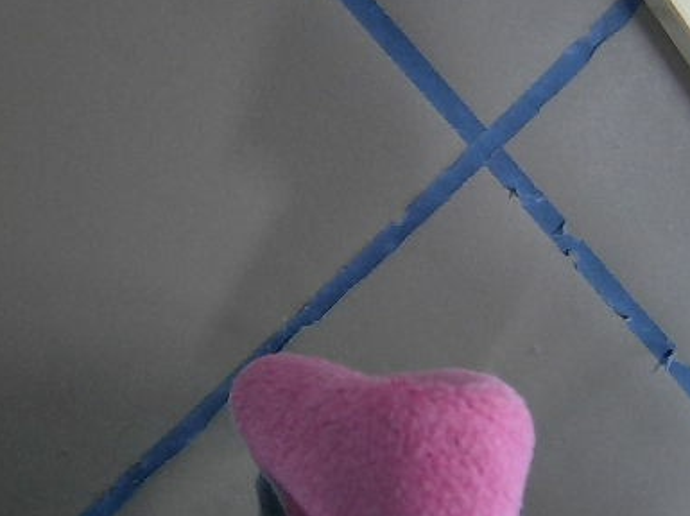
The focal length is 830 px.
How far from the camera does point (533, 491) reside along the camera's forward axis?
0.361 m

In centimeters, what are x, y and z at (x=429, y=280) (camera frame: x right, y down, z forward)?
(3.4, 0.9, 33.6)

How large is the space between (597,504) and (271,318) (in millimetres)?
170

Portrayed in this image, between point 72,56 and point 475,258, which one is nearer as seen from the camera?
point 72,56

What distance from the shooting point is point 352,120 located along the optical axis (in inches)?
12.57

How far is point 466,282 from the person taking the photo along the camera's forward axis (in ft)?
1.110

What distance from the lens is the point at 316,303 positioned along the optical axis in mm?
332

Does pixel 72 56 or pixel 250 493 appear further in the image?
pixel 250 493

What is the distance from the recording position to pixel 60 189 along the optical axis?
1.017ft

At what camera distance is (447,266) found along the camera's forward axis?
336 millimetres

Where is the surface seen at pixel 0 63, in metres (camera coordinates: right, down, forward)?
(-0.120, -0.068, 0.299)

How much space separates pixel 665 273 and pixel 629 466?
0.292 ft

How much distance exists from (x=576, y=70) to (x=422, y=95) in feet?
0.209

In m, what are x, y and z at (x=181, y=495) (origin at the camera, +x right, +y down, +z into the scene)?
(-0.066, 0.096, 0.339)

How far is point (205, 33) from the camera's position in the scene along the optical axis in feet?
1.005

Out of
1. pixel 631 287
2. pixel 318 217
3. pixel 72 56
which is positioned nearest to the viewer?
pixel 72 56

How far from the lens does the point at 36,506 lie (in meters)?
0.331

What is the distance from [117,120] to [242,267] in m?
0.071

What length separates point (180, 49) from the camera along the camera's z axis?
0.306 metres

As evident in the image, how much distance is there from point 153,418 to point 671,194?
0.756 ft

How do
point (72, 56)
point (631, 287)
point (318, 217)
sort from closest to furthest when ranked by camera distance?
1. point (72, 56)
2. point (318, 217)
3. point (631, 287)

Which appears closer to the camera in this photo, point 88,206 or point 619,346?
point 88,206

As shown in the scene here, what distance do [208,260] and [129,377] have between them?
55 millimetres
